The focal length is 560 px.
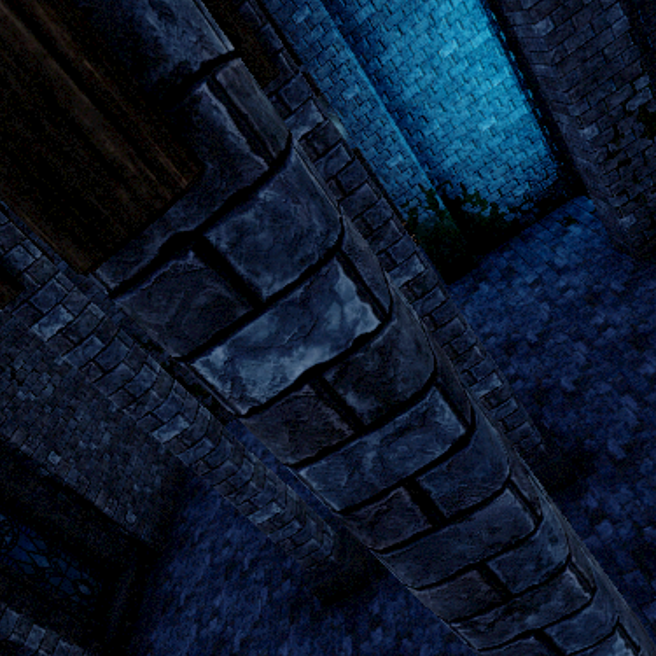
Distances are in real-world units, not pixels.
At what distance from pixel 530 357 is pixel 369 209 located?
4962 mm

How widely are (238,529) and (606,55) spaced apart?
9496mm

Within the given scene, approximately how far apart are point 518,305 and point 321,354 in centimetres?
966

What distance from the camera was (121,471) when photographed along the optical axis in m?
11.8

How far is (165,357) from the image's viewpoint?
13.5 metres

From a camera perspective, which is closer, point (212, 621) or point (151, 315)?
point (151, 315)

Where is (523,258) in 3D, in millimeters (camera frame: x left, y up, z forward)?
(-3981, 1378, 11482)

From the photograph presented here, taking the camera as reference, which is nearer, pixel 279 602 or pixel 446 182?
pixel 279 602

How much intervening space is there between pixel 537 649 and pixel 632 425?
19.0 feet

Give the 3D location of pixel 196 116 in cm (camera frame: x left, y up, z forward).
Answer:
(24, 38, 106)

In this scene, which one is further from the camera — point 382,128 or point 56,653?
point 382,128

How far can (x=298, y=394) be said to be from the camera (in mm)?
1326

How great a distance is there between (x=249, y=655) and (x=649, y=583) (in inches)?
213

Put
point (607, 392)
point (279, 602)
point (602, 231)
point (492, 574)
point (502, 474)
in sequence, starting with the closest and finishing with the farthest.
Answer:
1. point (502, 474)
2. point (492, 574)
3. point (607, 392)
4. point (279, 602)
5. point (602, 231)

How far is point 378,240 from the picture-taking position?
5.31 metres

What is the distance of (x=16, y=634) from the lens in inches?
311

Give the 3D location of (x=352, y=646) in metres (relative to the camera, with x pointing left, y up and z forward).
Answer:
(-0.31, -4.03, 6.71)

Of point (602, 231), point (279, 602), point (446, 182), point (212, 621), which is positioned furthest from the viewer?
point (446, 182)

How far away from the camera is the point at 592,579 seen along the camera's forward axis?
5.70ft

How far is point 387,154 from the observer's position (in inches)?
446

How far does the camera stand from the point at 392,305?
52.9 inches

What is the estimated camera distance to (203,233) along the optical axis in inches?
45.2

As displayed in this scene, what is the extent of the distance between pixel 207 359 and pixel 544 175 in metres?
12.0
